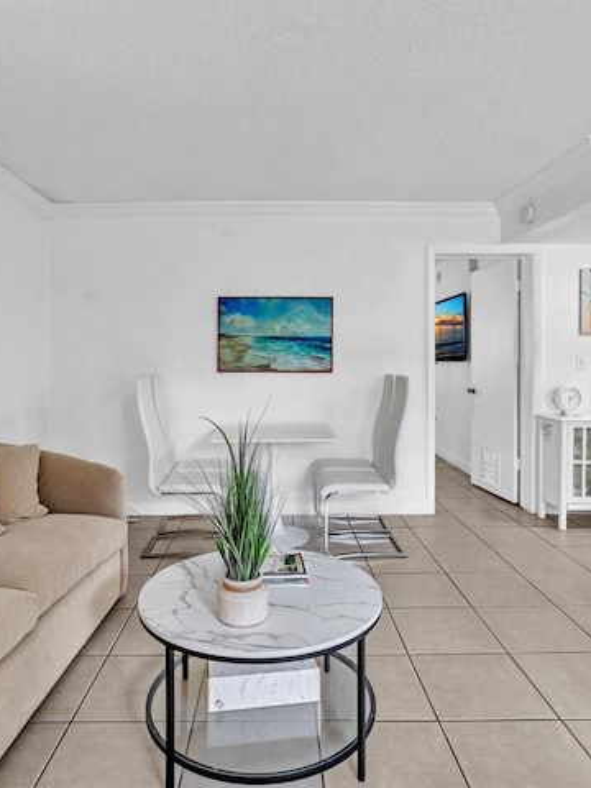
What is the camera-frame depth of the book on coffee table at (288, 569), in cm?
197.5
